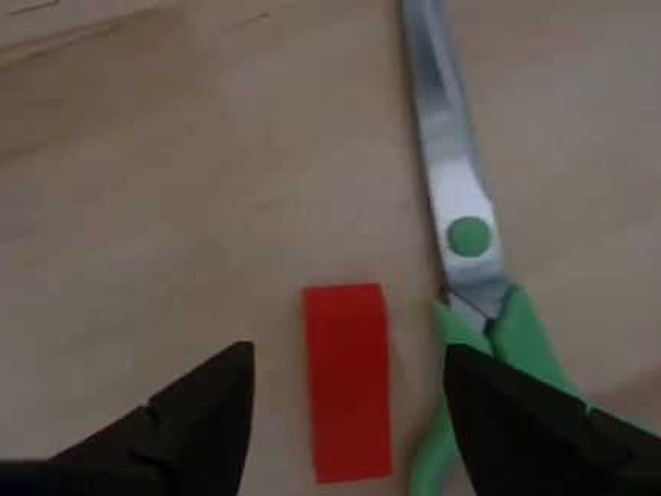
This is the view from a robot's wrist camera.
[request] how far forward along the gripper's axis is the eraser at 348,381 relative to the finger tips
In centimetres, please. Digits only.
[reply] 1.4
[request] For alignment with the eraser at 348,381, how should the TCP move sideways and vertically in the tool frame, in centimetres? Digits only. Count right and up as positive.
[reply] [0.0, -1.2]
